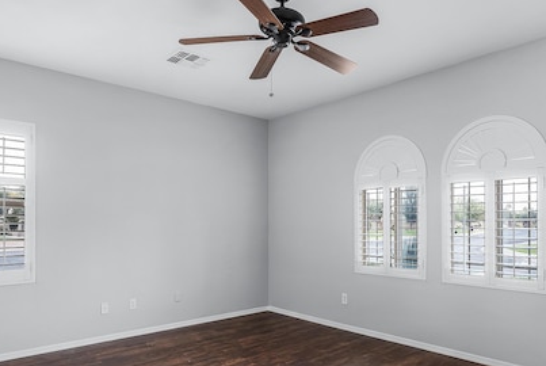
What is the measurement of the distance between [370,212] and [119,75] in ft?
11.1

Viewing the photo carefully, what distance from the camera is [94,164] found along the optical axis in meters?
4.84

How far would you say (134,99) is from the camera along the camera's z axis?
5236 mm

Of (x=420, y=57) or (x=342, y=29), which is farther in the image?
(x=420, y=57)

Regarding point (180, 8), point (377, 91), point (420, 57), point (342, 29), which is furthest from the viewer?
point (377, 91)

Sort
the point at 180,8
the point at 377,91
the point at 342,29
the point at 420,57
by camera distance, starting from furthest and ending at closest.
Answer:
the point at 377,91
the point at 420,57
the point at 180,8
the point at 342,29

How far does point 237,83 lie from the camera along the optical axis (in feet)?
16.2

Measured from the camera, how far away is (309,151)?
5877mm

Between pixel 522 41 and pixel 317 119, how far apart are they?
8.91 ft

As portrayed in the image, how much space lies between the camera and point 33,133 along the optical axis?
4487 millimetres

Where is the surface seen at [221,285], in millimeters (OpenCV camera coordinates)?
(-746, 1516, 5801)

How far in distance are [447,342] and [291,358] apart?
1.67 m

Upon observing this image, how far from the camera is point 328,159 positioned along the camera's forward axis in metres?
5.58

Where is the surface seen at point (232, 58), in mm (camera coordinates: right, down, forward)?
(-397, -1234, 4217)

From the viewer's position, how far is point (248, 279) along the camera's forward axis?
6.12m

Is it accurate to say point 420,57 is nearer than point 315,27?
No

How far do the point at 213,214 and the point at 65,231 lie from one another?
1.93 m

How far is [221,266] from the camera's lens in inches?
230

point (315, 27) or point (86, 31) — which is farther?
point (86, 31)

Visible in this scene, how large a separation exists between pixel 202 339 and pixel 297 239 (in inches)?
79.3

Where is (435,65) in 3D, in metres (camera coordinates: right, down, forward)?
(1.72, -1.22, 4.26)

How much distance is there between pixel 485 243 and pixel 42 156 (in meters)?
4.73

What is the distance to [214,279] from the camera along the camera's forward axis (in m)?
5.74
